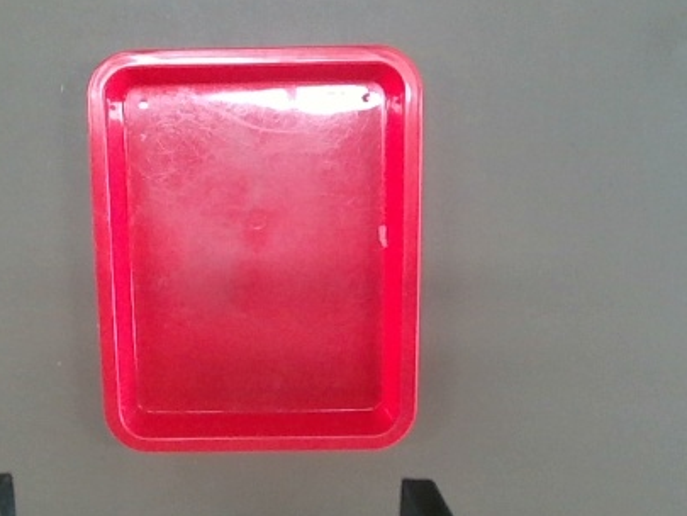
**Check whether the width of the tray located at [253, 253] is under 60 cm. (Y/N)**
Y

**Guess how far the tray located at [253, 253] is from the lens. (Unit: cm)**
About 56.4 cm from the camera.

